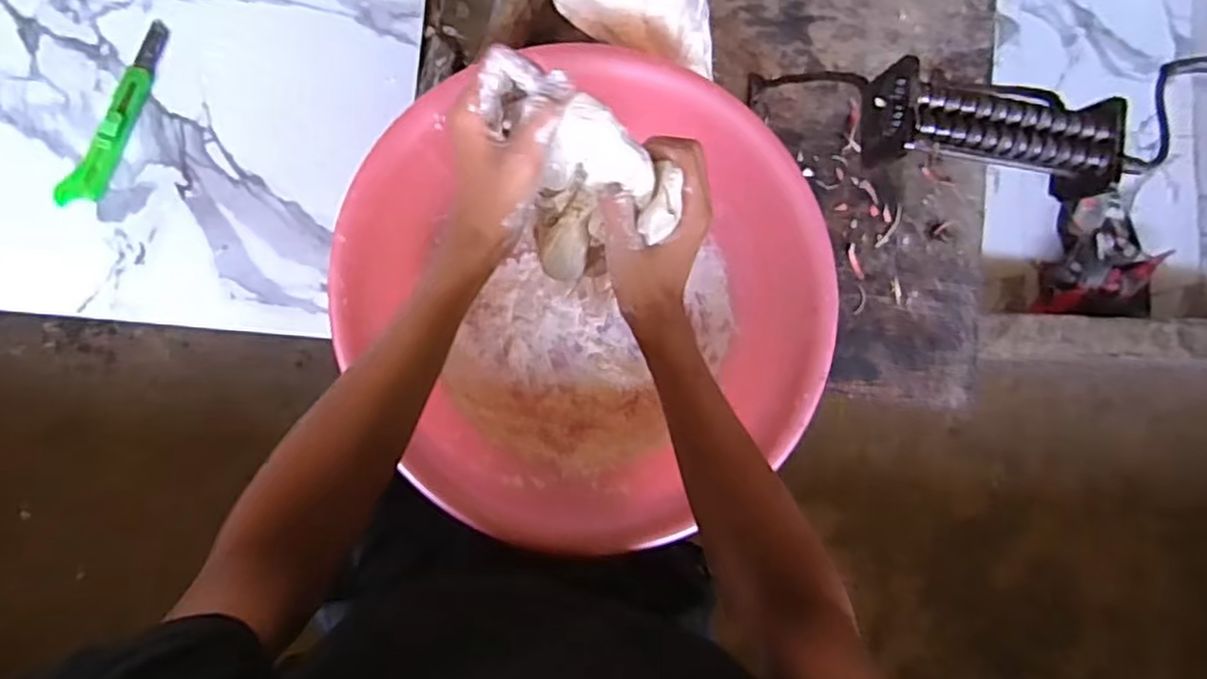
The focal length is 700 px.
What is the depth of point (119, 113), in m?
0.637
